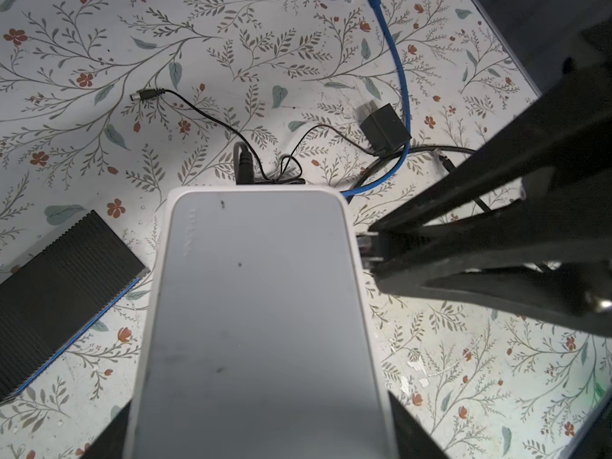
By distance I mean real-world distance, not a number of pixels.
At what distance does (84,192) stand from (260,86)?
0.22 metres

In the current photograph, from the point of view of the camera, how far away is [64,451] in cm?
21.1

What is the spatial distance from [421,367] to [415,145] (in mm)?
251

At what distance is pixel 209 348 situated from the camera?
0.08 metres

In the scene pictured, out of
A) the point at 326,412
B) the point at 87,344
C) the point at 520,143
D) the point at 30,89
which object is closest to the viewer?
the point at 326,412

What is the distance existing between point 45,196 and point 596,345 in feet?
2.16

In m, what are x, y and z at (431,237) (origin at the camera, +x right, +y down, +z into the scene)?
(0.045, 0.003, 0.121)

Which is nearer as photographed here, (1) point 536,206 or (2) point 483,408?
(1) point 536,206

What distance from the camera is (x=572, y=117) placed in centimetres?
9.9

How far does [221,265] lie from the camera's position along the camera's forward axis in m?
0.10

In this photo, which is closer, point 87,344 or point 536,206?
point 536,206

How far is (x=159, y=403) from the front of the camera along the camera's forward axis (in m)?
0.07

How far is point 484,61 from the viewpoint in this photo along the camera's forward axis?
1.657 ft

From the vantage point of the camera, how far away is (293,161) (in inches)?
13.76

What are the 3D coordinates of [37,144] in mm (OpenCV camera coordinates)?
(-254, -75, 252)

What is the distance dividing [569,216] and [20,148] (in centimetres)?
37.3

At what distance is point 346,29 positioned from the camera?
424 mm

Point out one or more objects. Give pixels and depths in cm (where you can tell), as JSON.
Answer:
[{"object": "black ribbed box", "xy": [39, 307], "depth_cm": 20.5}, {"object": "blue cable", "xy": [397, 60]}]
